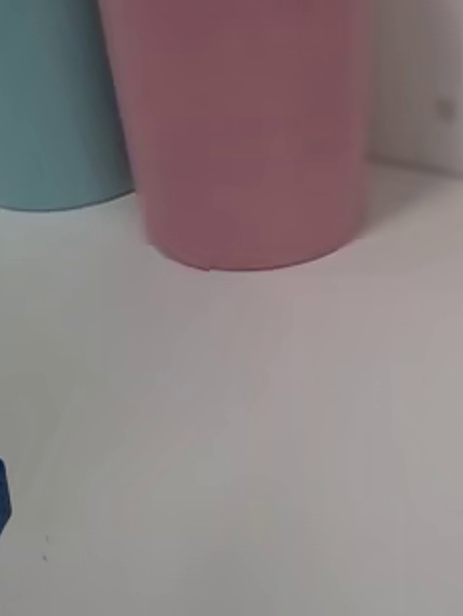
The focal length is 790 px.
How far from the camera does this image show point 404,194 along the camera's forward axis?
52.5cm

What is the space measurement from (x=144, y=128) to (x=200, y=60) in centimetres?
5.9

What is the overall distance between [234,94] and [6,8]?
0.542 ft

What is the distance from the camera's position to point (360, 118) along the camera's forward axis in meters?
0.451

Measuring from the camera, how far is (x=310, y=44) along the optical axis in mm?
394

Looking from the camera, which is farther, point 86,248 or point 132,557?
point 86,248

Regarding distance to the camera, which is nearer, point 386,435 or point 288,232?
point 386,435

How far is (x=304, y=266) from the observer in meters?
0.463

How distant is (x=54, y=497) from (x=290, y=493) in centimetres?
9.8

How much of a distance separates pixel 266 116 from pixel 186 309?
0.114m

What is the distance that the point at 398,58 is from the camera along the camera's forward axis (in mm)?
516

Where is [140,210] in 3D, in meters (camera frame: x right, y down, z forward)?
(-0.056, -0.062, 0.495)

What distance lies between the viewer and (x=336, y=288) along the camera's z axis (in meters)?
0.442

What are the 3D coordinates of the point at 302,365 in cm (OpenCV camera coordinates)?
(3.5, 2.8, 38.9)

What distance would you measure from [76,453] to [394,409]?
0.469ft

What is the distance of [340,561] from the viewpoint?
11.67 inches

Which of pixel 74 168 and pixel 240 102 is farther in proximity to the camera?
pixel 74 168

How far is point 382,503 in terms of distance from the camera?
31.6cm

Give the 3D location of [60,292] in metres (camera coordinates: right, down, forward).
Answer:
(-0.098, -0.010, 0.466)

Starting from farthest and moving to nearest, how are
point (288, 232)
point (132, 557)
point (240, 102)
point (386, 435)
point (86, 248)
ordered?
point (86, 248), point (288, 232), point (240, 102), point (386, 435), point (132, 557)

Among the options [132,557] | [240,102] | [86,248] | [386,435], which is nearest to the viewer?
[132,557]

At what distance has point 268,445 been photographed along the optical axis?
348 mm

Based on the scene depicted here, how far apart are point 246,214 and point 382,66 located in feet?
0.558
